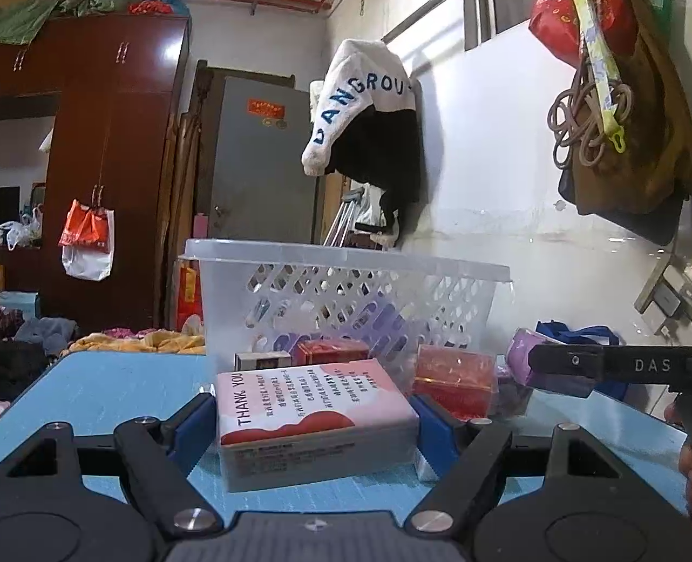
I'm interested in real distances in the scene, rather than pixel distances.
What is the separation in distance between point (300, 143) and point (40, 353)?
2.311 m

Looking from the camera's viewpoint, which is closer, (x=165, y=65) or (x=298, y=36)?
(x=165, y=65)

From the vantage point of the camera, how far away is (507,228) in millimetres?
1084

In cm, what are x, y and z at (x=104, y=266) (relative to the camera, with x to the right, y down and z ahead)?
(-141.6, -10.7, 207.4)

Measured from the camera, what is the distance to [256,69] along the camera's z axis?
9.076 ft

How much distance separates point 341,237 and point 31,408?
1.884 metres

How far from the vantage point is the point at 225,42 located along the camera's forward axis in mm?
2667

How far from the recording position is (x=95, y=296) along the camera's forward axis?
2.112m

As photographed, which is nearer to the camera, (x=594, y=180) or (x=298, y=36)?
(x=594, y=180)

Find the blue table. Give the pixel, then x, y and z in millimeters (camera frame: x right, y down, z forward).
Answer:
(97, 396), at (-201, 92, 273)

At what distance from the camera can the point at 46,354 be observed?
40.11 inches

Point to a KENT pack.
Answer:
(262, 359)

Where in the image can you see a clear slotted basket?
(350, 261)

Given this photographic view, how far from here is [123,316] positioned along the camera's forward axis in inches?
86.34

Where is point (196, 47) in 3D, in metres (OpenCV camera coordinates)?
(-1.106, -1.844, 2.596)

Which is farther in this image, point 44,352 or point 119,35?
point 119,35

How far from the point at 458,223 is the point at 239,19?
2636 millimetres

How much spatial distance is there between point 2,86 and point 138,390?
286.0cm

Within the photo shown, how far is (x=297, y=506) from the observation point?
0.184 metres

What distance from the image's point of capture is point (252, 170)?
8.884 ft
